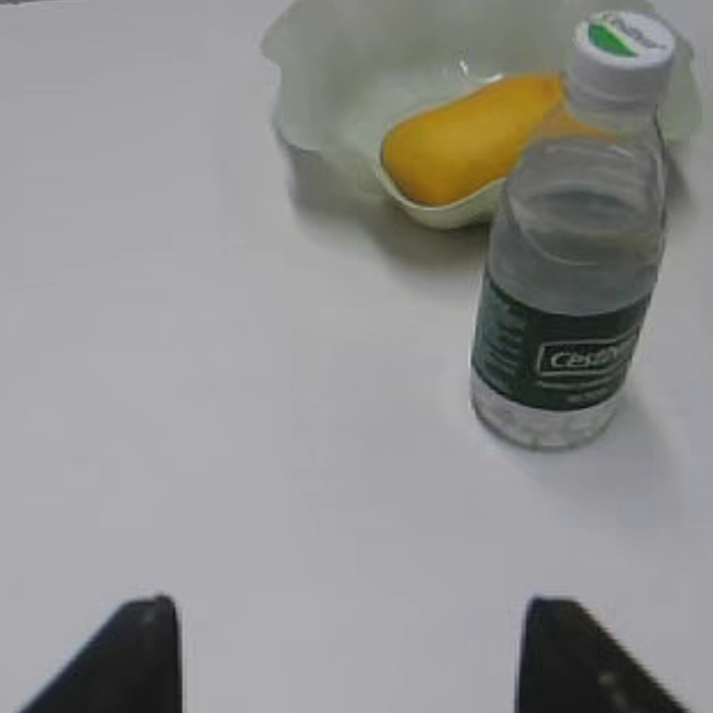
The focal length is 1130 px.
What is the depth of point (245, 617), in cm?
39.5
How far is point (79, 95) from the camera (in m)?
0.614
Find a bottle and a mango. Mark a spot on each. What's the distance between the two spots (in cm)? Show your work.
Bottle: pixel (580, 220), depth ≈ 37.3 cm
Mango: pixel (441, 153), depth ≈ 51.4 cm
Difference across the image ≈ 5.8 cm
Depth difference = 51.4 − 37.3 = 14.1 cm
Total distance = √(difference across the image² + depth difference²) = √(5.8² + 14.1²) = 15.2 cm
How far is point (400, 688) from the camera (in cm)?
37.8
